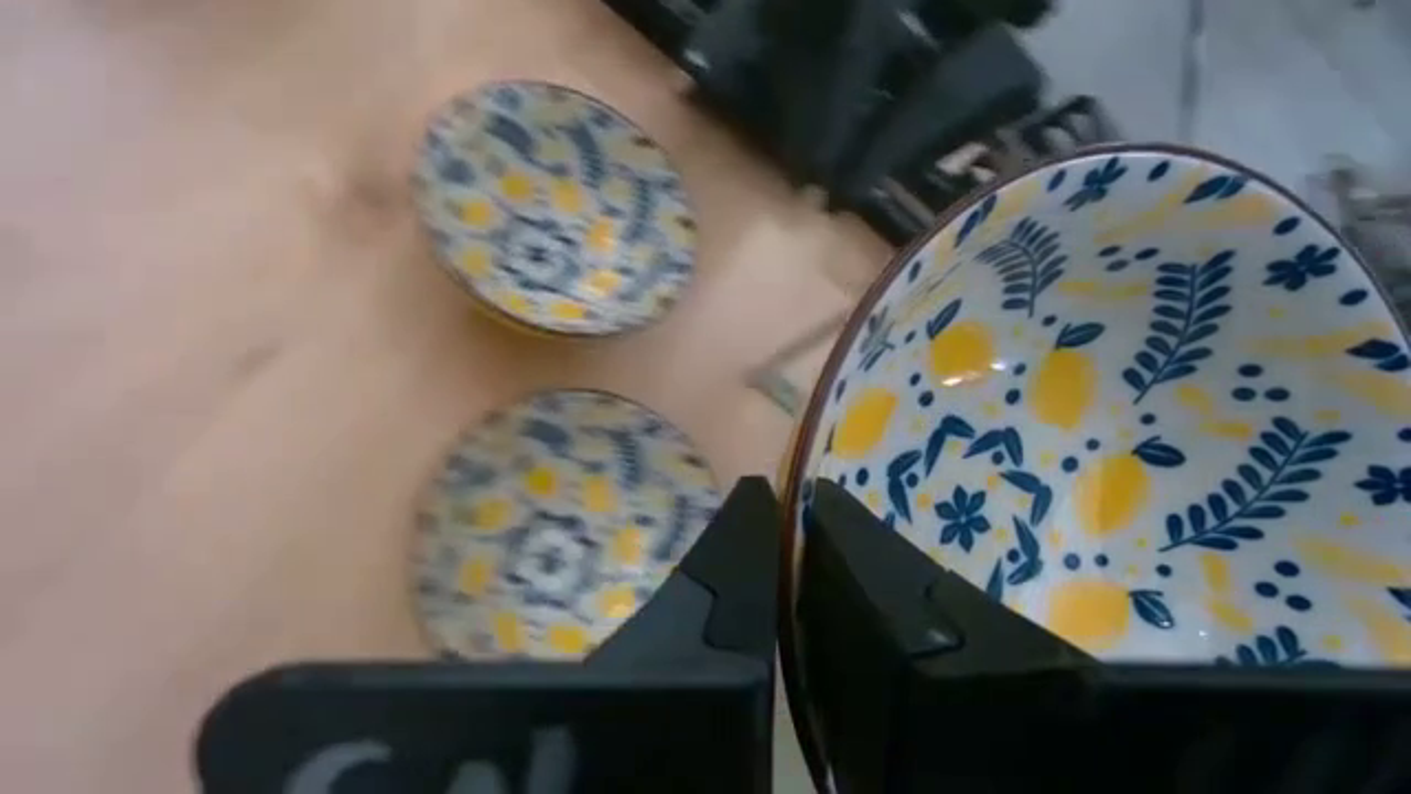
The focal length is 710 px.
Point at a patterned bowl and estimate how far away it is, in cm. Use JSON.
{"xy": [552, 195], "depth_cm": 35.0}
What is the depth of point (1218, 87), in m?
3.108
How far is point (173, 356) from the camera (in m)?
0.267
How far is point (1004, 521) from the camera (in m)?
0.150
